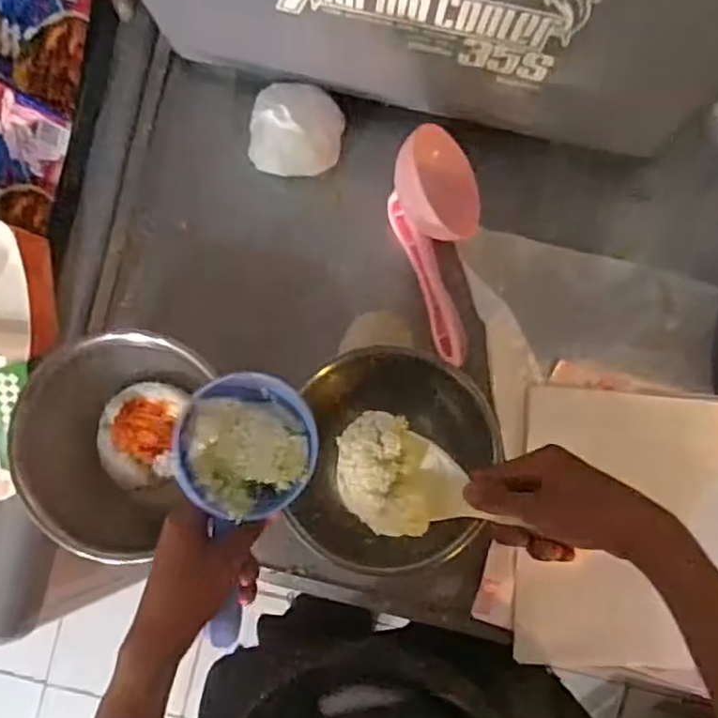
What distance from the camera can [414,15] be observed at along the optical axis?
52.7 cm

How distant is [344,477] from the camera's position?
1.663 feet

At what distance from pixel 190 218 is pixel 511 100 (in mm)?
322

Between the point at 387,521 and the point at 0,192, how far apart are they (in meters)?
0.465

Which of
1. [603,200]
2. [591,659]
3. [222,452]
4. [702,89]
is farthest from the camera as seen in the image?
[603,200]

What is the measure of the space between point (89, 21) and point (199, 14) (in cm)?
10.6

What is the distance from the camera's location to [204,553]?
47.9 centimetres

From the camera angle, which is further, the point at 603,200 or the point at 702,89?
the point at 603,200

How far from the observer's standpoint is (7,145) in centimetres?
65.3

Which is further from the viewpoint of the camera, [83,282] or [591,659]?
[83,282]

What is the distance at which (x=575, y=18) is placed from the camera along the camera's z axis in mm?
489

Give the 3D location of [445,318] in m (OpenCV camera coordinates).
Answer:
(0.082, -0.031, 0.652)

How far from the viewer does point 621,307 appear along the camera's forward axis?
66.9cm

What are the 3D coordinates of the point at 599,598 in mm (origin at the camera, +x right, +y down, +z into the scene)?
(221, 221, 589)

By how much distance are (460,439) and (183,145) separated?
1.281ft

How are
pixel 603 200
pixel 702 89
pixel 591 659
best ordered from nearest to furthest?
1. pixel 591 659
2. pixel 702 89
3. pixel 603 200

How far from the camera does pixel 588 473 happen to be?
1.549 ft

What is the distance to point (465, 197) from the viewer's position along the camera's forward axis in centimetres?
67.3

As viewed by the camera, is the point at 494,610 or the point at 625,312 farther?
the point at 625,312

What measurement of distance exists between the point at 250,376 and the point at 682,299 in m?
0.424

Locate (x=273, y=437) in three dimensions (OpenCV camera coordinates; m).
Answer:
(-0.059, 0.059, 0.479)

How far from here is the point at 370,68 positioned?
2.134ft

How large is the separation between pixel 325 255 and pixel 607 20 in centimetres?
32.4
